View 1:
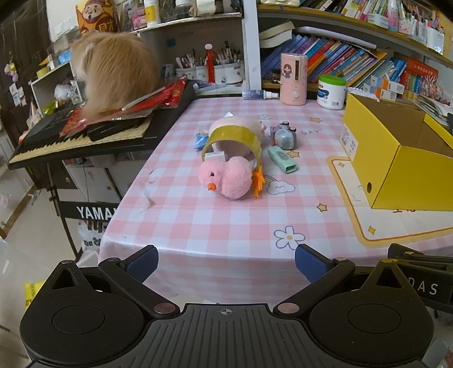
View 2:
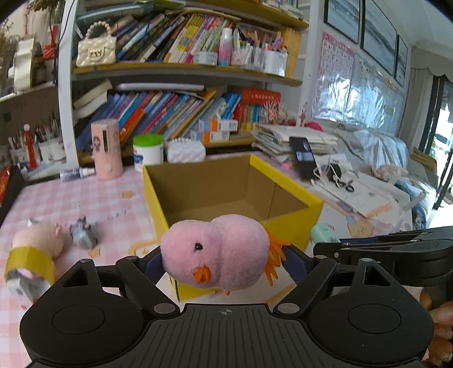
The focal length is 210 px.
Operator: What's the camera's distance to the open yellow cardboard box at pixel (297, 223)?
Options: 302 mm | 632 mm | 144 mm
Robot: 302 mm
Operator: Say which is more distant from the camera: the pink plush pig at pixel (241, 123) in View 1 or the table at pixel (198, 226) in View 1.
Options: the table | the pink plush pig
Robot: the pink plush pig
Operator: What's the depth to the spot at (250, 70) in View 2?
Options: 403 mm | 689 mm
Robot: 689 mm
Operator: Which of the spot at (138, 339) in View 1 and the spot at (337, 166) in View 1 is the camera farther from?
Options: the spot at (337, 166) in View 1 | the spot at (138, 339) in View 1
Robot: the spot at (337, 166) in View 1
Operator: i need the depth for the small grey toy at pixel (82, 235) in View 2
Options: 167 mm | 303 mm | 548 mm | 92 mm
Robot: 303 mm
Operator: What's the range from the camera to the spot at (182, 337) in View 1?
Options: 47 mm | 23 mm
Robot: 47 mm
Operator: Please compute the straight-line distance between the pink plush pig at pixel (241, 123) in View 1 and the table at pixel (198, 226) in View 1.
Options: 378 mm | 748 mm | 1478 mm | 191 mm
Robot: 191 mm
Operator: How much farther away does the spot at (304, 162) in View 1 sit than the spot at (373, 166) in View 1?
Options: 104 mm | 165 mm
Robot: 104 mm
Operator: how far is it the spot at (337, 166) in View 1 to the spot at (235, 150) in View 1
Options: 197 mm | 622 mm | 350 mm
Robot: 197 mm
